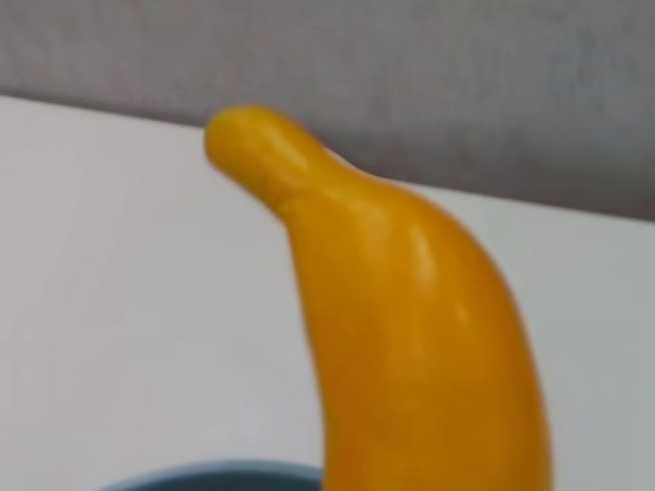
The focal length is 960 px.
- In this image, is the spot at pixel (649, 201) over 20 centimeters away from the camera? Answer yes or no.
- yes
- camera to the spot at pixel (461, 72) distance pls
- 56.0 centimeters
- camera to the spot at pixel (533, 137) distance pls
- 56.3 centimeters
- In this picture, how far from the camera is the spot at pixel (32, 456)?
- 42.3 centimeters
